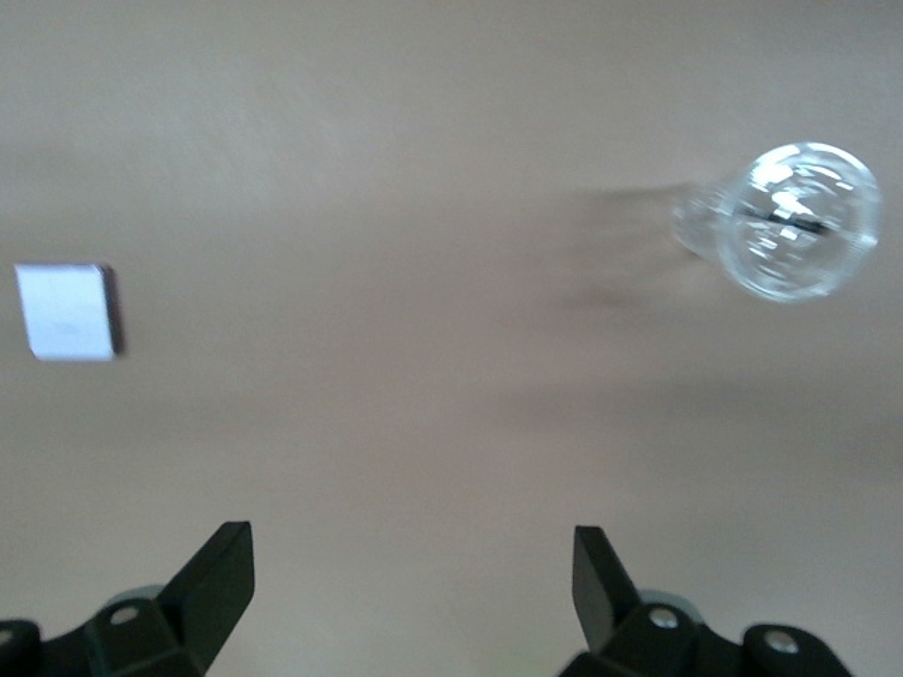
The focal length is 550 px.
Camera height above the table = 49.5 cm.
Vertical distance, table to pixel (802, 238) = 13.6 cm.
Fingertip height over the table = 35.1 cm.
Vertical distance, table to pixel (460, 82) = 0.0 cm.
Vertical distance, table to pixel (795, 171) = 13.6 cm.
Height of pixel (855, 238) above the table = 14.0 cm.
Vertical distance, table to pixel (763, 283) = 13.9 cm.
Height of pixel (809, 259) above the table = 13.8 cm.
